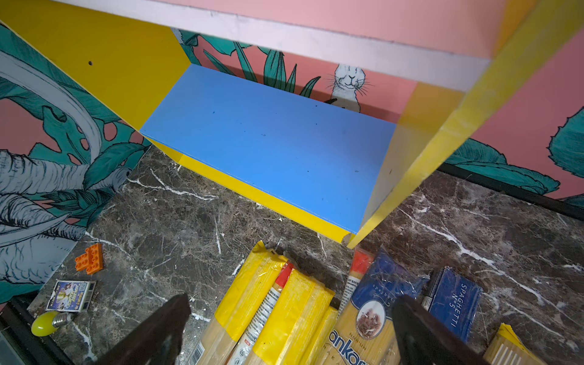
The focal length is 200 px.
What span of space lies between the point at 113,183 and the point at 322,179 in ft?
2.13

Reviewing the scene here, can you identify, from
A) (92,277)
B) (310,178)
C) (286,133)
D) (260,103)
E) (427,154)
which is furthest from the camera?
(92,277)

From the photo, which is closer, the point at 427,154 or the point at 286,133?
the point at 427,154

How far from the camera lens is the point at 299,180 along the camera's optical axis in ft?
1.16

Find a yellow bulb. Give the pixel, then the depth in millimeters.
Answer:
(47,325), 437 millimeters

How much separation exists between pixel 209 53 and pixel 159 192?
0.39m

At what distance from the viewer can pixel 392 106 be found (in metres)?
0.45

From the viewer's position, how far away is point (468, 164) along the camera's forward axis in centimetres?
47.0

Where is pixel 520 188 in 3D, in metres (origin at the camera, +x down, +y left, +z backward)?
(-0.003, -0.508, -0.450)

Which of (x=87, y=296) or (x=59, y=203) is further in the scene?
(x=59, y=203)

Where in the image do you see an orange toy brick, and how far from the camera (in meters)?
(94, 258), 0.499 meters

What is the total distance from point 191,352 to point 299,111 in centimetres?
50.3

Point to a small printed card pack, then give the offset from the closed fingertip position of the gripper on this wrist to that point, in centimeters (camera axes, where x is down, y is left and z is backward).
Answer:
(71,292), offset (17.2, 50.4, -37.6)

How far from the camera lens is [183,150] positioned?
414 millimetres

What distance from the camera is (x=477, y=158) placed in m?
0.45

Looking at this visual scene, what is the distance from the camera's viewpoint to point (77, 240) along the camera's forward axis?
587mm

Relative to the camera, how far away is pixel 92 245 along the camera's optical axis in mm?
529

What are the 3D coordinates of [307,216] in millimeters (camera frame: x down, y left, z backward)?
(59, -40, -470)

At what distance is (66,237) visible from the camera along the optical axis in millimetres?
560

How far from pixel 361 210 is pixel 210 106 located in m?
0.37
